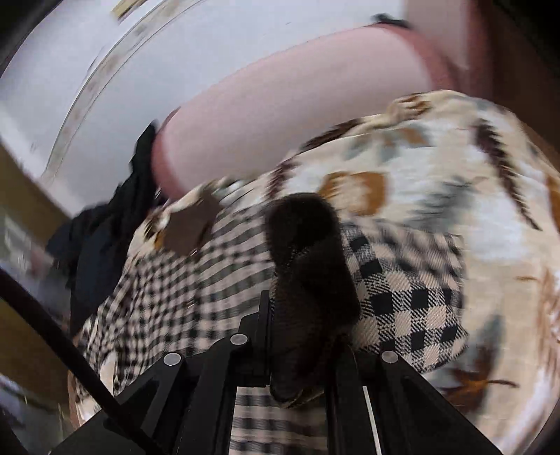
Which one is deeper in the image, the point at x=218, y=358 or the point at x=236, y=185?
the point at x=236, y=185

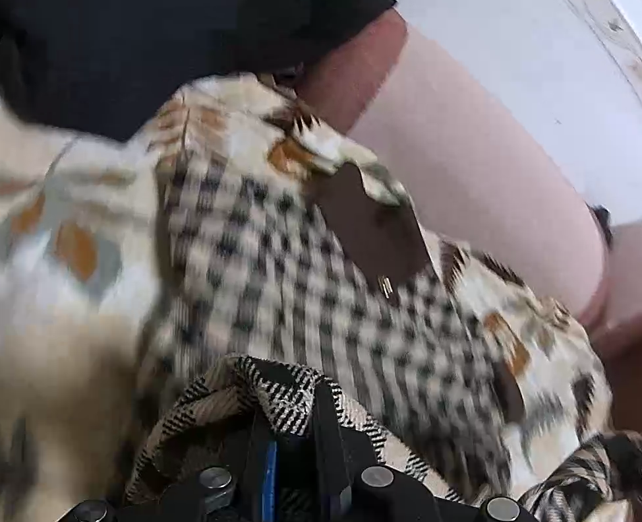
Which one is deeper in the image, the point at x=30, y=198 or the point at x=238, y=152?
the point at x=238, y=152

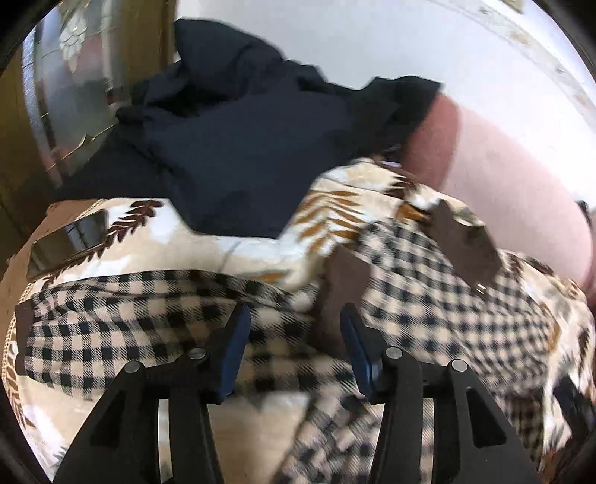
Which one is deeper in the image, the point at x=306, y=432 or the point at x=323, y=212?
the point at x=323, y=212

